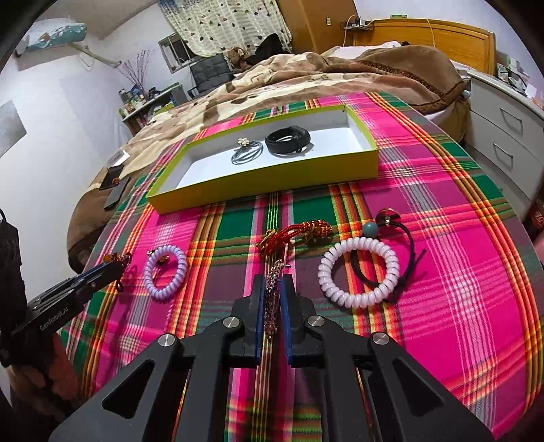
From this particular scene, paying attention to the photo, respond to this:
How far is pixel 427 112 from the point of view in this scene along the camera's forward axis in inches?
17.67

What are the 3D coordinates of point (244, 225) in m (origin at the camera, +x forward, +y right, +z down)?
(0.199, -0.025, -0.003)

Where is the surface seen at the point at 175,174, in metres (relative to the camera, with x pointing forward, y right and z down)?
(0.303, -0.152, -0.086)

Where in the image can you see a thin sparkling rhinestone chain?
(272, 296)

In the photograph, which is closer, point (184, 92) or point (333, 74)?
point (333, 74)

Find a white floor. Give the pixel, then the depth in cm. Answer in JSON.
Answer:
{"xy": [218, 170], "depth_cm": 28.8}

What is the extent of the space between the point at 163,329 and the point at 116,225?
10.01 inches

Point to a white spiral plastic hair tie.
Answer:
(359, 267)

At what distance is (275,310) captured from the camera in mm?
125

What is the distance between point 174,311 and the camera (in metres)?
0.156

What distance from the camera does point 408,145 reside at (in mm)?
208

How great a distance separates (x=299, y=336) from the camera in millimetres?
72

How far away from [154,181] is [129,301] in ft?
0.848

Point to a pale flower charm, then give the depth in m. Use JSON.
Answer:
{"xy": [243, 142], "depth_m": 0.295}

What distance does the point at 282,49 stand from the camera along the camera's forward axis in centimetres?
181.3

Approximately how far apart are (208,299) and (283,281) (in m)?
0.075

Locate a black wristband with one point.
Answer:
[288,139]

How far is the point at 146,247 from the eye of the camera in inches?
8.92

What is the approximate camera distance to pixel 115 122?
1649 mm

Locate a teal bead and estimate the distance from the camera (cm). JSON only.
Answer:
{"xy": [370, 229], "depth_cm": 14.2}

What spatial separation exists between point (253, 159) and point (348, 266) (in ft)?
0.642

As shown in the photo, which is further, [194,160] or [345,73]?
[345,73]

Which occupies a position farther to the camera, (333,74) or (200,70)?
(200,70)
